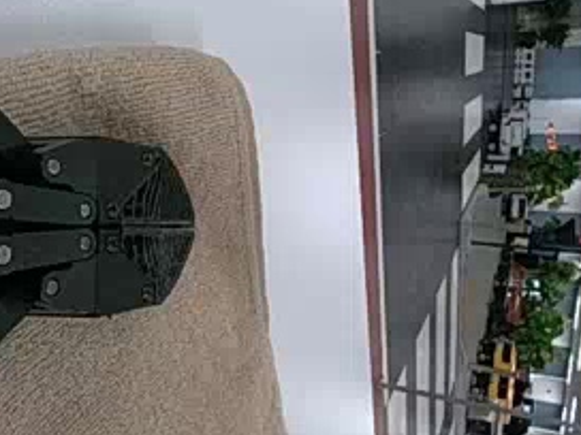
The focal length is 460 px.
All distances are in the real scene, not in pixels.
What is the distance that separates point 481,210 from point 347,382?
316.76 inches

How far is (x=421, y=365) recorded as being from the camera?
4732 millimetres

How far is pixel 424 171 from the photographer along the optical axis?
4.300 m

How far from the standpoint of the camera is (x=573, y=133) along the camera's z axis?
1193.5 centimetres

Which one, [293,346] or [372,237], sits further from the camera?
[372,237]

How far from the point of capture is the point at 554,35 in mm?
11538

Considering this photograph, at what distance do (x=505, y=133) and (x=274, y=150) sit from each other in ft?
30.205

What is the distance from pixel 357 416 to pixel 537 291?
12391mm

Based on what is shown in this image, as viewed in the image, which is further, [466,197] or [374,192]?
[466,197]

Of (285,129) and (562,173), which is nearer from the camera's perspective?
(285,129)

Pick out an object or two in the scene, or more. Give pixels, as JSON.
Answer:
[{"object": "towel", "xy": [142, 397]}]

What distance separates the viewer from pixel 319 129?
0.364m

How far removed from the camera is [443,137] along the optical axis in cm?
495.8

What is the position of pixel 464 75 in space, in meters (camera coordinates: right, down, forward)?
(2.281, -1.866, 5.849)

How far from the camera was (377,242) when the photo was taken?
321.9 centimetres

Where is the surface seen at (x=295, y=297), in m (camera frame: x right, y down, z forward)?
(0.005, 0.061, 0.351)

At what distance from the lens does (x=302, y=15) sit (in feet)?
1.074

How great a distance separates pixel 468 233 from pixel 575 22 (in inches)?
340.15
